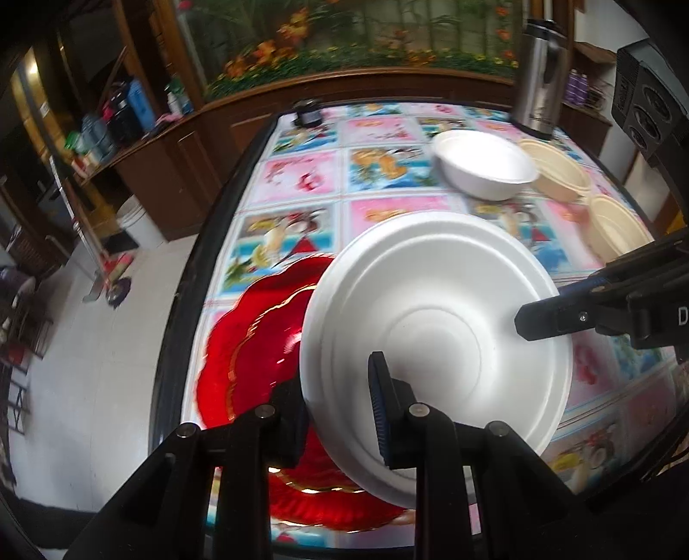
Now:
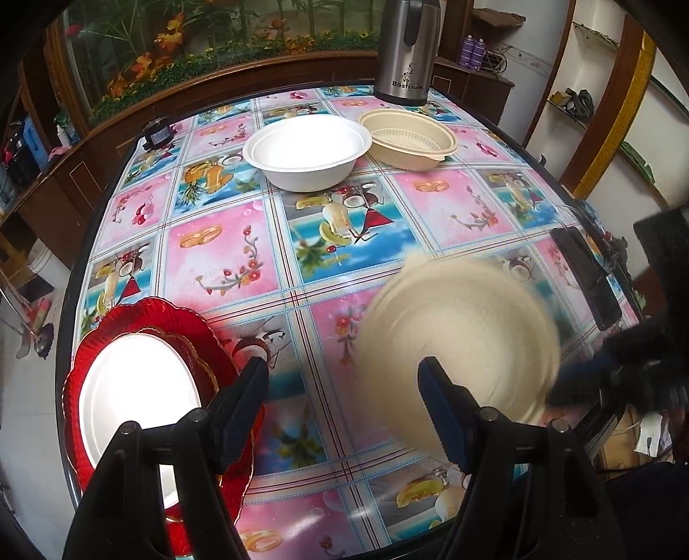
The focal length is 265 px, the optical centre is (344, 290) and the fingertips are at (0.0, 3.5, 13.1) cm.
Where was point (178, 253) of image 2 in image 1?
[364, 225]
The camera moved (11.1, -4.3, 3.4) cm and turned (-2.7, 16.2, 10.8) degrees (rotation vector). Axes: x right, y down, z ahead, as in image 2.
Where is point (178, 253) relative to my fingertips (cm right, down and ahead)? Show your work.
Same point in image 1: (364, 225)
Lens distortion: too large to triangulate
Depth ≈ 25.2 cm
Right of the camera ≈ -18.4 cm
Down from the camera ≈ -4.1 cm
Offset = (right, down, depth) − fingertips = (-18.4, -4.1, 25.2) − (0.0, 3.5, 13.1) = (-18.4, -7.6, 12.1) cm
Would the fingertips close on that exact spot? no
